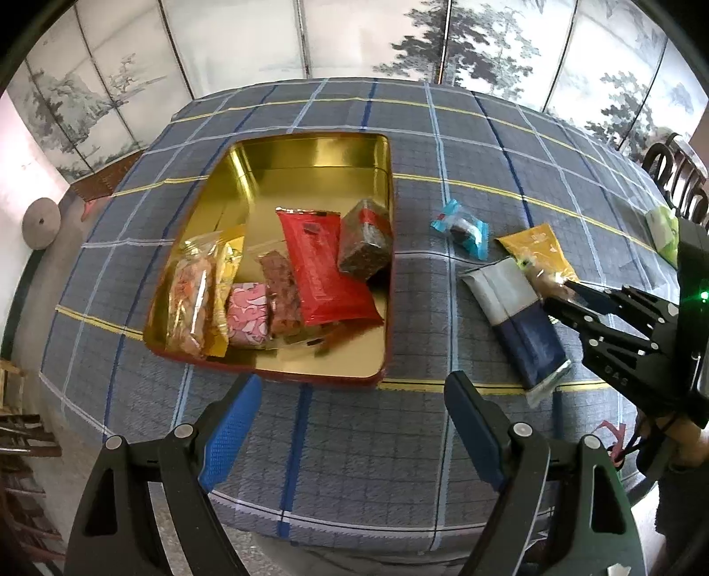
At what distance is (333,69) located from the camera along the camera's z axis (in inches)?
29.00

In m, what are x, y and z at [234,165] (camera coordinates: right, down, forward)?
(-0.134, -0.152, 0.258)

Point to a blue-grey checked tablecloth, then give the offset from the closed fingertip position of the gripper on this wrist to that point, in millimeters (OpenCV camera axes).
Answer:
(310, 426), offset (-29, 52, 45)

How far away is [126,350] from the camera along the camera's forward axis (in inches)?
7.81

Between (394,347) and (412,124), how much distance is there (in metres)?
0.325

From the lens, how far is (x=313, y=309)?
0.564ft

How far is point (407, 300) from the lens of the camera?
21.3cm

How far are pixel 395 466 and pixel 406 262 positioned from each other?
161mm

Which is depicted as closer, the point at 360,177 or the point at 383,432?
the point at 383,432

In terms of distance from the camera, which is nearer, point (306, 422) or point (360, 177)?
point (306, 422)

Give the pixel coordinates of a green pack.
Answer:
(663, 228)

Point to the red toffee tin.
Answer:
(310, 153)

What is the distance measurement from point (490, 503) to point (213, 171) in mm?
373

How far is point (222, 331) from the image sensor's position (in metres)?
0.172

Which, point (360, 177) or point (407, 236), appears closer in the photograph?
point (407, 236)

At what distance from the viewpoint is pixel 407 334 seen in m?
0.201

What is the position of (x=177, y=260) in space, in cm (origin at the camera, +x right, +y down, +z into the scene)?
(-14.4, -3.3, 18.7)

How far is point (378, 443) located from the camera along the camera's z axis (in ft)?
0.551

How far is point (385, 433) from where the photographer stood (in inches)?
6.72

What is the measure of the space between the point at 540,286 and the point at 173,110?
1.411 meters
